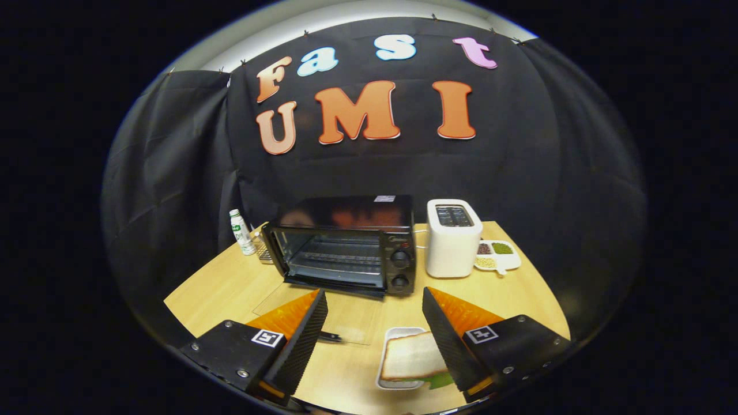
Measured from the camera, the small white tray located at x=398, y=333 is 27.5 centimetres away.
From the camera's viewpoint, the closer of the black toaster oven located at x=346, y=242 and the white pop-up toaster located at x=454, y=237 is the white pop-up toaster.
Point x=337, y=193 lies at roughly 80.0 centimetres from the camera.
Between the small white bottle located at x=242, y=231 and the wooden table located at x=230, y=288, the object deeper in the scene is the small white bottle.
Relative to the camera, point x=452, y=247 sits at a depth of 36.0 centimetres.
Ranking point x=451, y=237 and point x=284, y=184 by depth, the farther comes out as point x=284, y=184.
Measured from the camera, point x=353, y=170 is 73.6 centimetres away.
The range from the camera to point x=275, y=321 is 8.5 centimetres.
